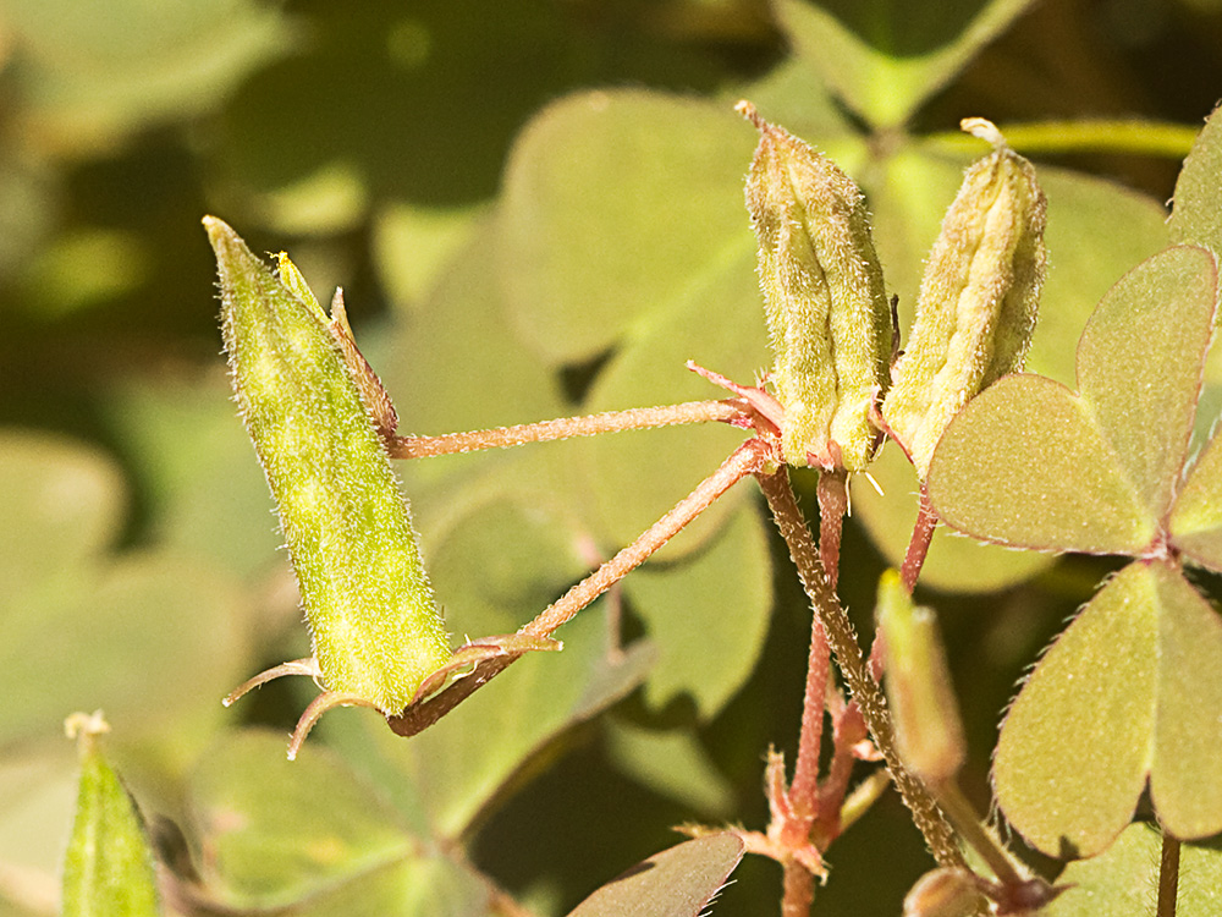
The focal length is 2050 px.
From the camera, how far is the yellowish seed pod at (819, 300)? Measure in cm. roughly 5.3 cm
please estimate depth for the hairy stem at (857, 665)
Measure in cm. roughly 5.3 cm
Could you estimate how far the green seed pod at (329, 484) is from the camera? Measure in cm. roughly 5.4 cm
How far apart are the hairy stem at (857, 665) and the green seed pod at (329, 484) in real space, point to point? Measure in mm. roughly 14 mm
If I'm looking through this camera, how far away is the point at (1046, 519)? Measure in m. roughly 0.053 m
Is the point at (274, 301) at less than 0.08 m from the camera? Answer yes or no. yes
